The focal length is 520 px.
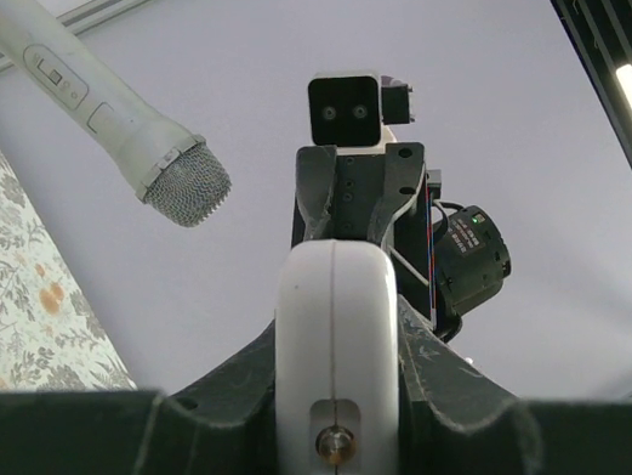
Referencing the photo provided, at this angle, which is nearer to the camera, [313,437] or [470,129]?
[313,437]

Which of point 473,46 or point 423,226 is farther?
point 473,46

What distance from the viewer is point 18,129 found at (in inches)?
34.77

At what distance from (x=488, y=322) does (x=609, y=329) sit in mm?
233

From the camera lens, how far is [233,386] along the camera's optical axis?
0.271ft

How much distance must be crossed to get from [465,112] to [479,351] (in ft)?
1.39

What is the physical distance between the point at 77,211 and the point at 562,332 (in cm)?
86.5

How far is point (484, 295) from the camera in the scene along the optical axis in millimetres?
353

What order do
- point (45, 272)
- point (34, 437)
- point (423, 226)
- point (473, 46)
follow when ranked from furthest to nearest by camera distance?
point (473, 46)
point (45, 272)
point (423, 226)
point (34, 437)

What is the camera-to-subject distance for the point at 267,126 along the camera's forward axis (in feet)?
2.91

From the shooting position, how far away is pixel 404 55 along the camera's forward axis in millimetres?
883

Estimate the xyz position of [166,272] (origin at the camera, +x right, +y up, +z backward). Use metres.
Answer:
(-0.247, -0.059, -0.895)

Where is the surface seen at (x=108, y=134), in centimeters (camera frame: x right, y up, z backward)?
(-10.9, 5.4, -28.5)

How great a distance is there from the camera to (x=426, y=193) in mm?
267

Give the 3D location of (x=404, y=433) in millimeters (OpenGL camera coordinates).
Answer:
(13, -28, -75)

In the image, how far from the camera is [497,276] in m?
0.34

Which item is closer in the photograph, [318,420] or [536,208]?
[318,420]

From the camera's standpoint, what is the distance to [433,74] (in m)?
0.89

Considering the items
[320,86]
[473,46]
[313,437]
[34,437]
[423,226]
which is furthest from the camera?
[473,46]

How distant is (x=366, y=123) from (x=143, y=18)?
71.3cm

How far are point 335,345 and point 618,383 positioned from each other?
41.38 inches

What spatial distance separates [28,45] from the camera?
0.926ft

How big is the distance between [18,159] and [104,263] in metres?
0.21
